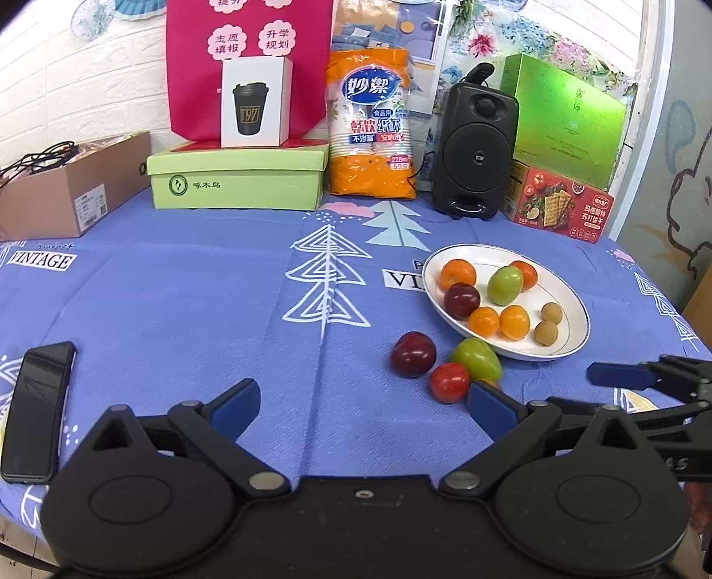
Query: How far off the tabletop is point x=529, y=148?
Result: Point x=529, y=148 is 14.2 cm above the tabletop.
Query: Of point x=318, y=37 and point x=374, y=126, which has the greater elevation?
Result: Of point x=318, y=37 and point x=374, y=126, point x=318, y=37 is higher.
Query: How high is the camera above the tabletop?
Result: The camera is 20.2 cm above the tabletop.
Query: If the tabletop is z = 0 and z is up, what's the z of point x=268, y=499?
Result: Point x=268, y=499 is 13.6 cm above the tabletop.
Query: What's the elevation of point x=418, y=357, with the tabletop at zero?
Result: Relative to the tabletop, the height of point x=418, y=357 is 1.7 cm.
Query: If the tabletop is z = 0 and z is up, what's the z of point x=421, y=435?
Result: Point x=421, y=435 is 0.0 cm above the tabletop.
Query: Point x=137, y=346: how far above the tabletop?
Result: Measured up from the tabletop, point x=137, y=346 is at 0.0 cm.
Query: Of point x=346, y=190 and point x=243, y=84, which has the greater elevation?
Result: The one that's higher is point x=243, y=84.
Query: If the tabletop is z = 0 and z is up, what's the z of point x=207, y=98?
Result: Relative to the tabletop, the height of point x=207, y=98 is 16.1 cm.
